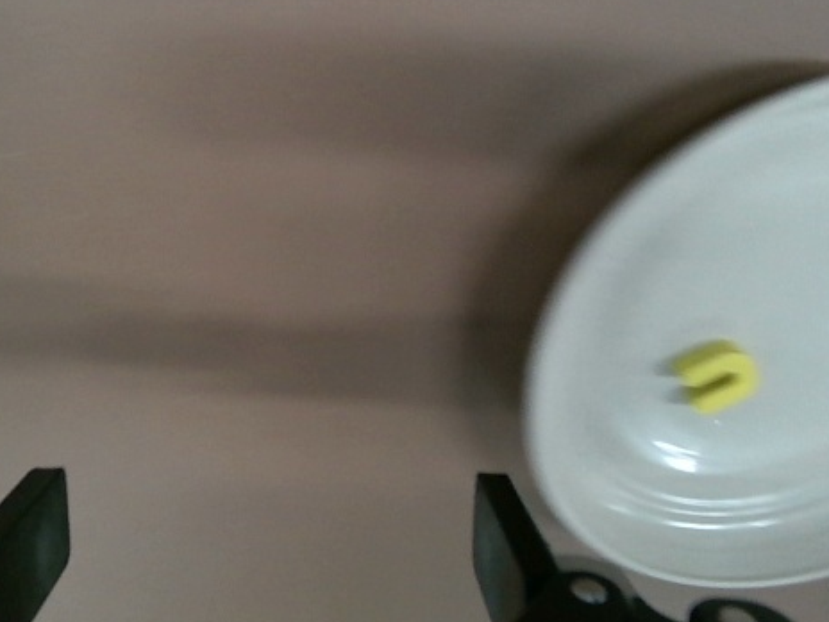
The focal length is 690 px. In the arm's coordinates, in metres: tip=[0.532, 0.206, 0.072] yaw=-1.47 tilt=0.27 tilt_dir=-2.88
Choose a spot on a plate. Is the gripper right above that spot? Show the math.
Plate: at (749, 242)
Spot straight below the gripper: (277, 326)
Error right in the image ~ 0.157 m
Error up in the image ~ 0.028 m
Image right, in the arm's axes = (cos(yaw), sin(yaw)) = (cos(-1.47), sin(-1.47)) = (0.101, -0.995)
Image up, in the arm's axes = (-sin(yaw), cos(yaw)) = (0.995, 0.101)
Move = error right * image right + error up * image up = 0.157 * (0.101, -0.995) + 0.028 * (0.995, 0.101) = (0.044, -0.153) m
Target = tip + move = (0.532, 0.206) + (0.044, -0.153) = (0.576, 0.053) m
Distance to move = sqrt(0.044**2 + (-0.153)**2) = 0.159 m
Lined up (within 0.02 m)? 0.159 >= 0.02, so no
